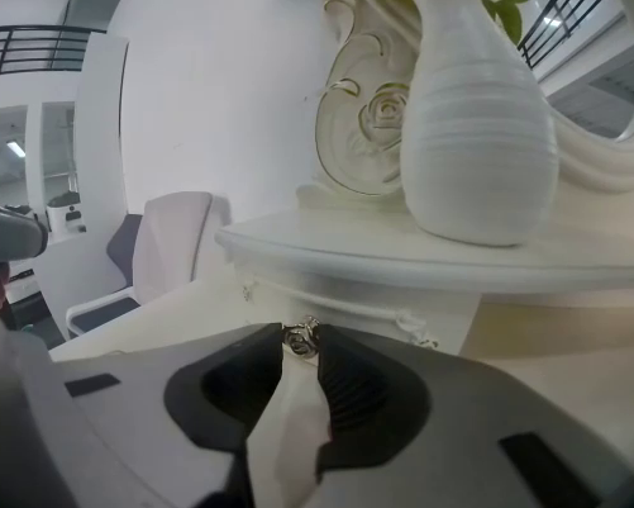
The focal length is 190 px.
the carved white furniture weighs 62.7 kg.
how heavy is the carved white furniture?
it weighs 62.7 kg.
how far apart the point at pixel (368, 312) and the surface at (205, 203)
Reply in plain English.
Estimated: 0.344m.
For the log: distance between the point at pixel (433, 259) and the surface at (475, 265)? Reply in plain English.
The distance is about 0.019m.
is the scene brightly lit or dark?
it's brightly lit, with lots of pale surfaces.
how far away is the point at pixel (433, 259) from the camera in this shot
Reply in plain English.
About 0.077m from the camera.
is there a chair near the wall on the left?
yes, there's a pale chair by the wall on the left.
From the camera, how far is the point at pixel (368, 312)? Reply in plain English.
0.105m, roughly.
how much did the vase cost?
i can't tell the vase's price from a photo.
